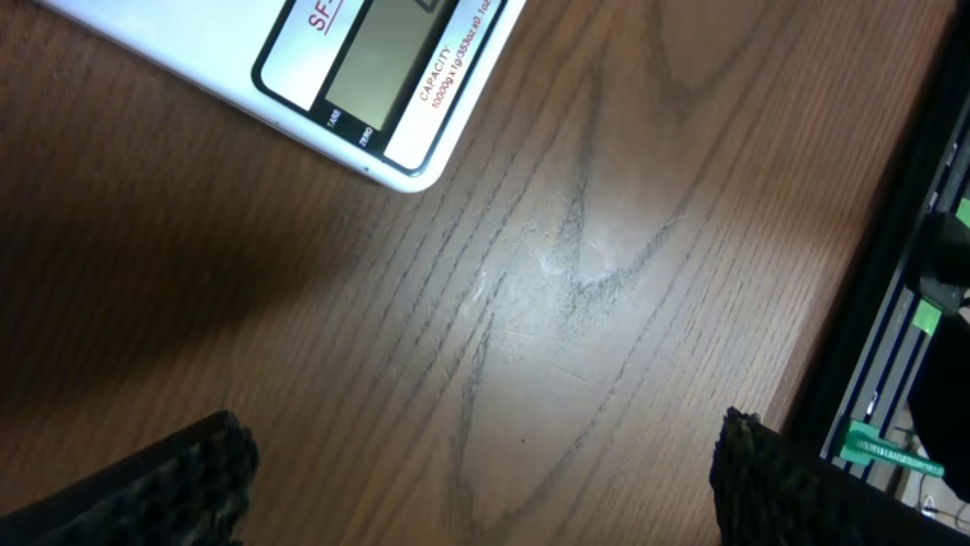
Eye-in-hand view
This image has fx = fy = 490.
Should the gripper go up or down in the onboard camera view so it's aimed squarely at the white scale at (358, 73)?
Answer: Up
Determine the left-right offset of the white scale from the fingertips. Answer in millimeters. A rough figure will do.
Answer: 38 mm to the left
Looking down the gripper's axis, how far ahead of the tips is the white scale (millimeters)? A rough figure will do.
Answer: Approx. 85 mm
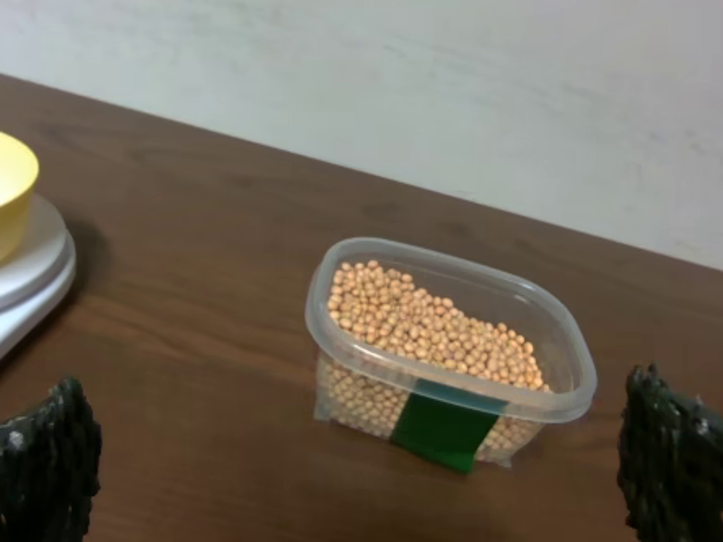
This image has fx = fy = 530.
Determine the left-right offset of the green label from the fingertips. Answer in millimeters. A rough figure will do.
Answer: 48 mm to the right
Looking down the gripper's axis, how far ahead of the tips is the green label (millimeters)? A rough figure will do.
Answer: Approx. 142 mm
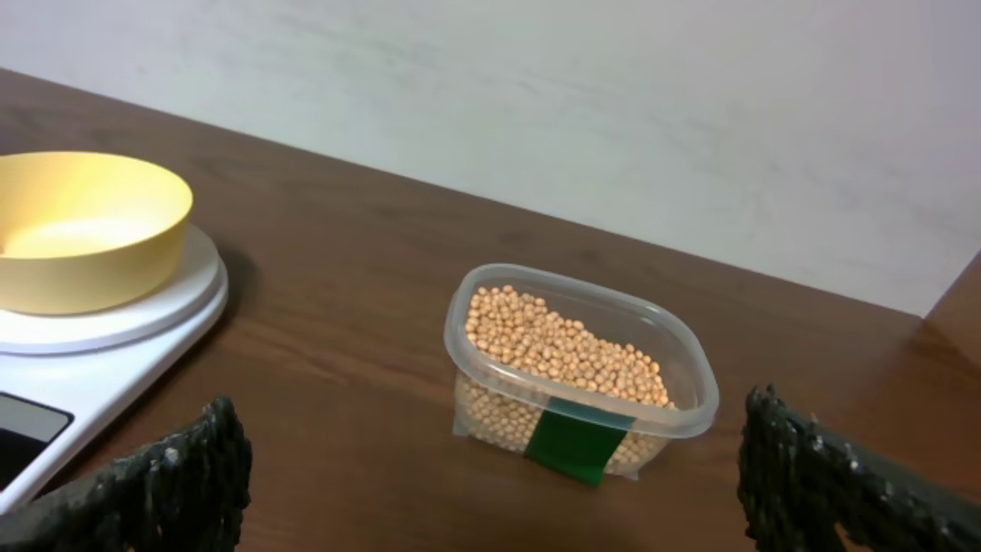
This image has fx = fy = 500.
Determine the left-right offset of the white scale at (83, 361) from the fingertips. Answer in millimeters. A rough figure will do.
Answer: 212 mm to the left
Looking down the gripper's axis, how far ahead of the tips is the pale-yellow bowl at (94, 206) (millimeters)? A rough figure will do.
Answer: Approx. 224 mm
